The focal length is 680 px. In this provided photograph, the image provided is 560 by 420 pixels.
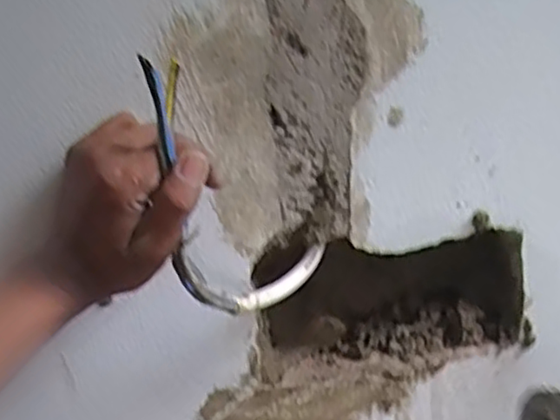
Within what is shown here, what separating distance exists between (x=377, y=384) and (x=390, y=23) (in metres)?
0.271

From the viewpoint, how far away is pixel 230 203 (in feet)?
1.506

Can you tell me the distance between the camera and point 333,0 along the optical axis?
1.416ft

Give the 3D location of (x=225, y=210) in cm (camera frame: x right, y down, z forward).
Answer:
(-3.7, 0.0, 45.9)

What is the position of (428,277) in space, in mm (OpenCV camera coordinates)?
(128, 58, 589)

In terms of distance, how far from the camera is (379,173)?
0.475 m

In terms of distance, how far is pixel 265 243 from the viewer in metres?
0.477

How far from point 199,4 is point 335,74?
9.9cm

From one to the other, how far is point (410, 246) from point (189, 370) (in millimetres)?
185

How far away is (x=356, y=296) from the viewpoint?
23.27 inches

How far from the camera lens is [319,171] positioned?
0.466 metres

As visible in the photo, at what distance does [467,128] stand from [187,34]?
0.667 feet

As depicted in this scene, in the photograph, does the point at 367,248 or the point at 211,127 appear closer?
the point at 211,127

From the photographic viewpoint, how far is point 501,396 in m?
0.556

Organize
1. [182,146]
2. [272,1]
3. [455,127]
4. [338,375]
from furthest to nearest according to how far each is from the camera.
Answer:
[338,375]
[455,127]
[272,1]
[182,146]

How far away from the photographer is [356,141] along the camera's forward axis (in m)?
0.464

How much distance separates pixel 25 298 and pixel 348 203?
0.223 m

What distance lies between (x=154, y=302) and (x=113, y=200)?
126 mm

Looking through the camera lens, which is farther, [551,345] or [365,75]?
[551,345]

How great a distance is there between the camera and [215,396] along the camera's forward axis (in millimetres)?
506

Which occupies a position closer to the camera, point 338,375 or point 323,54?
point 323,54

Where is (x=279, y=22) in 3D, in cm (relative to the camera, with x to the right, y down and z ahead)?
(-0.1, -11.9, 43.0)

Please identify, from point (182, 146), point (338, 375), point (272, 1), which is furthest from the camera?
point (338, 375)
